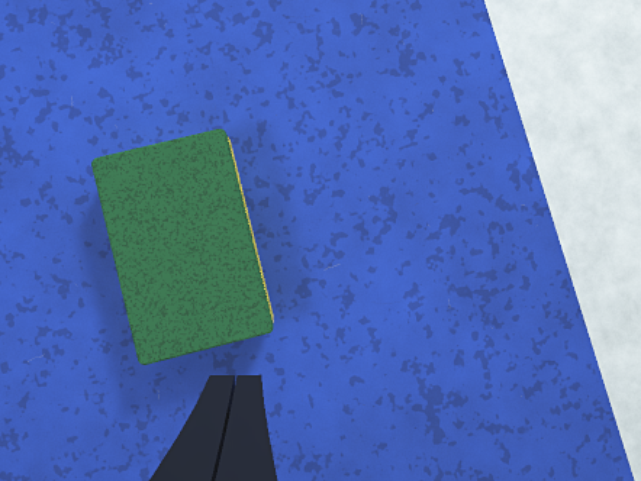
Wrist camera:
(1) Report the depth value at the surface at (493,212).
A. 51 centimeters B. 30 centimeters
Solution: B. 30 centimeters
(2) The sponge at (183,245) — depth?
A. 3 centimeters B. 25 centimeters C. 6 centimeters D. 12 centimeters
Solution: B. 25 centimeters
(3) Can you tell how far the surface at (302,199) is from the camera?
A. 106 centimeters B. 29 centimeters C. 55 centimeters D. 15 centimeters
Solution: B. 29 centimeters
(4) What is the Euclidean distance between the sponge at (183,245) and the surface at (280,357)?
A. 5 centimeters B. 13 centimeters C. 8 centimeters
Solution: C. 8 centimeters
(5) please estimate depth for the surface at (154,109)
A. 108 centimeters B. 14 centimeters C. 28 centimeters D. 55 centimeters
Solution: C. 28 centimeters
